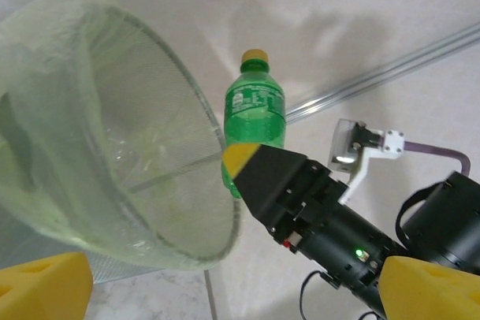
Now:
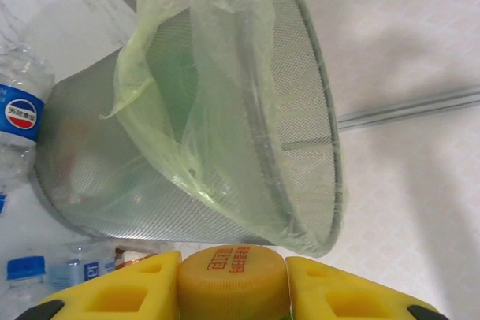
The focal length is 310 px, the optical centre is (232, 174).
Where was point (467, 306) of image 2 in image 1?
hidden
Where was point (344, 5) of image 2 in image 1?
[218, 29]
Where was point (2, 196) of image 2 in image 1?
out of view
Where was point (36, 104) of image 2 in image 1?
out of view
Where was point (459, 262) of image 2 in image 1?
hidden
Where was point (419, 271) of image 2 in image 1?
hidden
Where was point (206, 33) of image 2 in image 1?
[25, 96]
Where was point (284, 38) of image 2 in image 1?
[155, 72]
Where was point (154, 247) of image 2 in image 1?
hidden
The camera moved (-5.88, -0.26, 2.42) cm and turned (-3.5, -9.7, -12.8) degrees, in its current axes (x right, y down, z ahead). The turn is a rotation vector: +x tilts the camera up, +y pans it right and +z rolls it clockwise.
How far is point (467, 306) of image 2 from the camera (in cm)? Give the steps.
Same point in image 1: hidden, so can't triangulate
Depth ≈ 61.4 cm
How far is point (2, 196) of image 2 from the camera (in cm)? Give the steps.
Same point in image 1: out of view, so can't triangulate
Depth ≈ 27.7 cm
